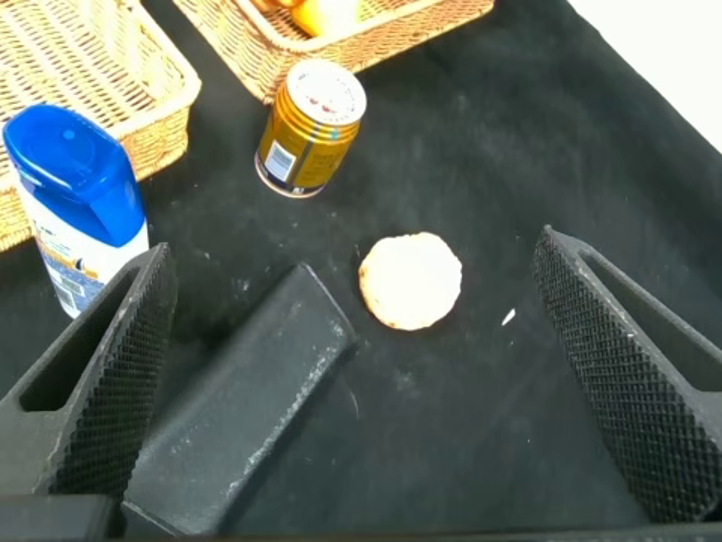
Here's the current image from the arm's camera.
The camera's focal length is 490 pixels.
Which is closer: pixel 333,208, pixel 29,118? That would be pixel 29,118.
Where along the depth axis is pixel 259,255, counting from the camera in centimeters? Approximately 36.4 centimeters.
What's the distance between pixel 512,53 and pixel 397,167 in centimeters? It comes to 27.4 centimeters.
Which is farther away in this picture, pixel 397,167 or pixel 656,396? Pixel 397,167 is further.
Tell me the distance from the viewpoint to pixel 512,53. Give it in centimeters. Approximately 61.2 centimeters.
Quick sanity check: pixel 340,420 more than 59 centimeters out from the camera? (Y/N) N
